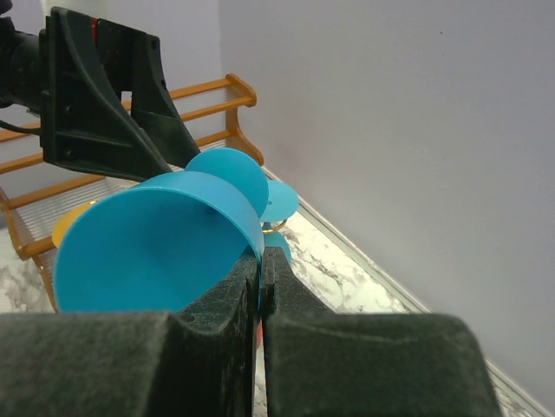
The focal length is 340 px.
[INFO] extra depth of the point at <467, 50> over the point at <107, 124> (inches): 9.7
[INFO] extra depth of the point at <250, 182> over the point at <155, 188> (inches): 6.3
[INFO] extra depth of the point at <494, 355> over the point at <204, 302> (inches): 22.9
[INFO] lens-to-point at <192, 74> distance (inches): 36.1
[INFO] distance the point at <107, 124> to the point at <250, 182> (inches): 4.5
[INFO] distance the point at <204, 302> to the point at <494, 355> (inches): 30.7
